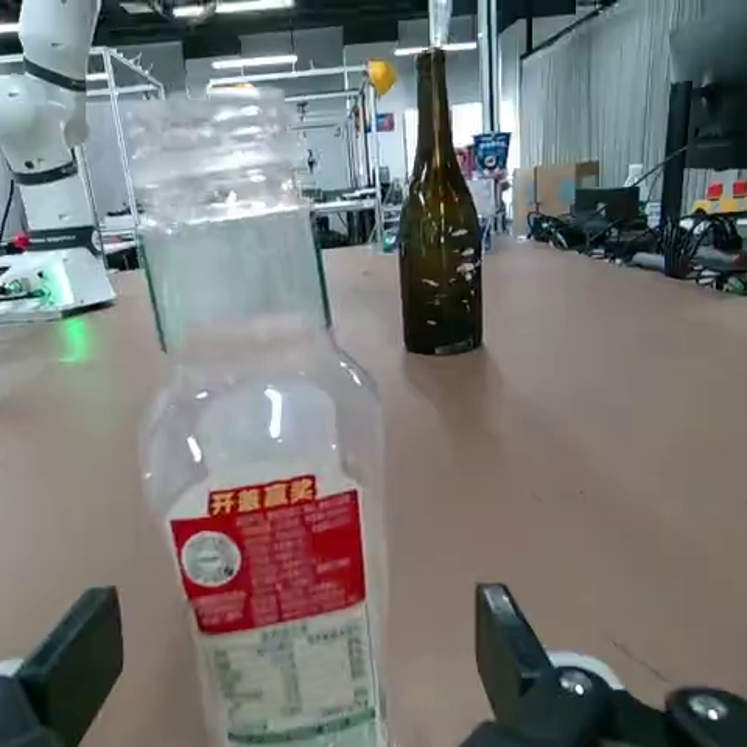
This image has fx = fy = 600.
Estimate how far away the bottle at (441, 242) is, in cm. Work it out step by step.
Physical span ~ 28.9 cm
Edge pixels: (441, 50), (441, 354)
Span in the image = 354 - 50 = 304 px
Distance = focal length * physical span / span in the image = 600 * 28.9 / 304 = 57.0 cm
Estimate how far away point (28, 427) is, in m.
0.531
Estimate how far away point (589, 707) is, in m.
0.089
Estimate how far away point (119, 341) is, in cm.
84.5
